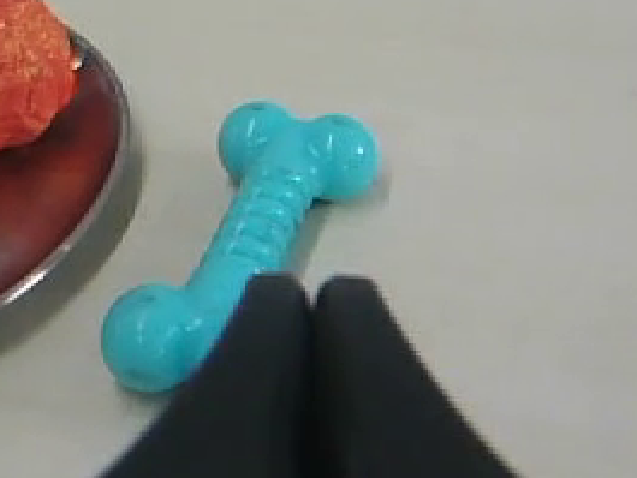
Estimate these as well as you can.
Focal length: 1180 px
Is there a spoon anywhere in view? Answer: No, there isn't.
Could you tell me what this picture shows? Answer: A turquoise toy bone lies on a pale surface near the tips of a gripper, with part of a red, silver-rimmed dish holding an orange-red lump at the left edge.
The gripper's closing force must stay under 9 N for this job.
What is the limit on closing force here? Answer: 9 N
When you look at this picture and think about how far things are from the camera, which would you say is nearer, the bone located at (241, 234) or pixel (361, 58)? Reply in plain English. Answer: Looks like the bone located at (241, 234).
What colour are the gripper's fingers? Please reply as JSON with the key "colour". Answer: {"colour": "black"}
